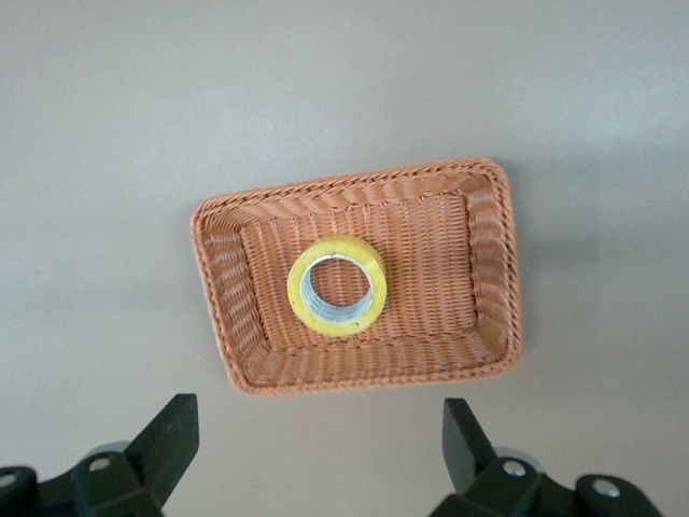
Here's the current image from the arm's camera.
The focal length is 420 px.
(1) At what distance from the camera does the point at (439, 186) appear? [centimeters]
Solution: 46.2cm.
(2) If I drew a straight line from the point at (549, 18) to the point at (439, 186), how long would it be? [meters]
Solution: 0.207m.
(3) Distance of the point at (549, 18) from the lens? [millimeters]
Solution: 435mm.
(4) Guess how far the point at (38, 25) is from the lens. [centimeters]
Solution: 48.6cm.
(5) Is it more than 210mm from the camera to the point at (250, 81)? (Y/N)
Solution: Y.
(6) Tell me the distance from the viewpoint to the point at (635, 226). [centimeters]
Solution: 47.6cm.
